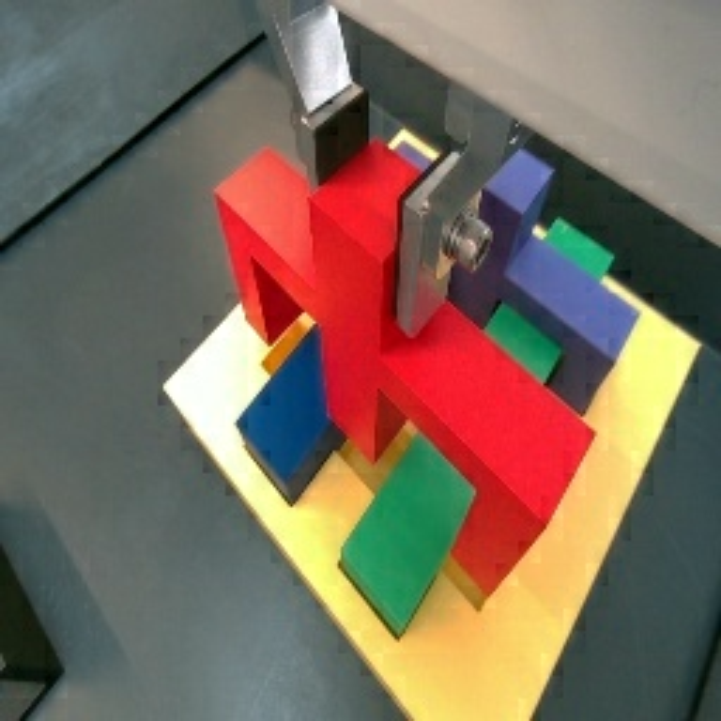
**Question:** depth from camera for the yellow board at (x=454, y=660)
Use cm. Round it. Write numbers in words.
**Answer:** Twenty centimetres

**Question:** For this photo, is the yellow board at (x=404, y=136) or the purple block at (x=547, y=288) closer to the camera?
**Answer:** The purple block

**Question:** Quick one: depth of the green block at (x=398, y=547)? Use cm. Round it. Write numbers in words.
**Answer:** Twenty centimetres

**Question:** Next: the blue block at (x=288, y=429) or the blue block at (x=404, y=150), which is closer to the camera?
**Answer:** The blue block at (x=288, y=429)

